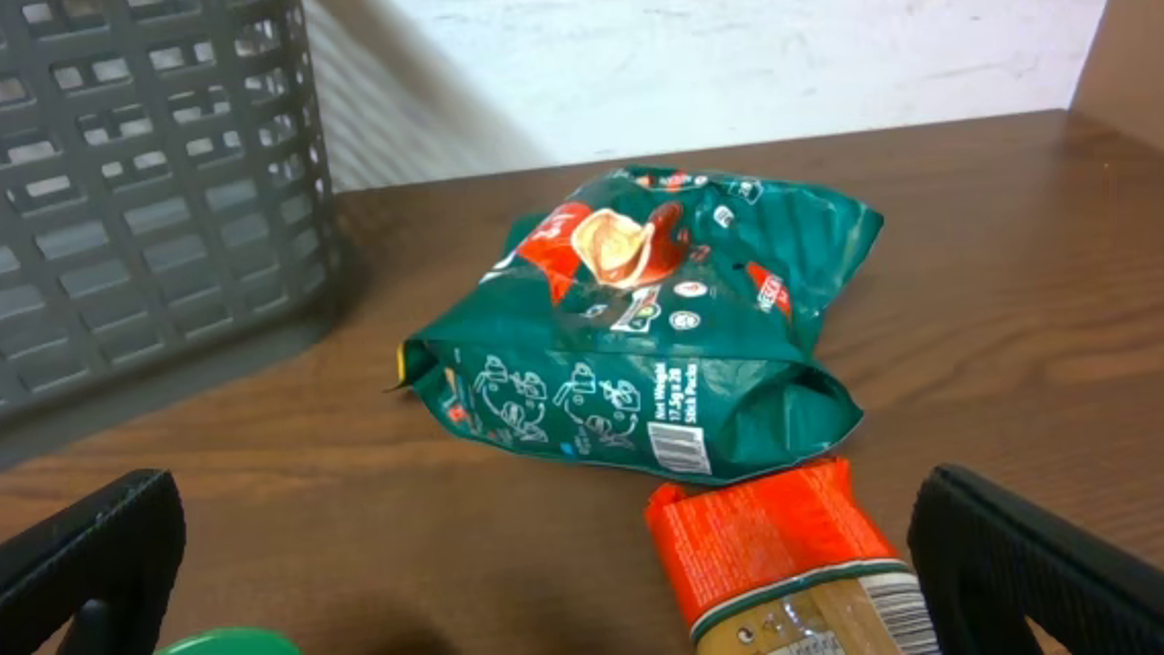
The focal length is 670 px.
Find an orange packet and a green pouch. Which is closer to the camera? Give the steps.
Orange packet: pixel (794, 584), depth ≈ 22.9 cm
Green pouch: pixel (616, 357), depth ≈ 27.6 cm
Compare the depths: 22.9 < 27.6
Closer: orange packet
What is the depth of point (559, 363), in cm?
28.6
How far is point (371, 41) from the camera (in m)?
0.551
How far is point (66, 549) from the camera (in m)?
0.070
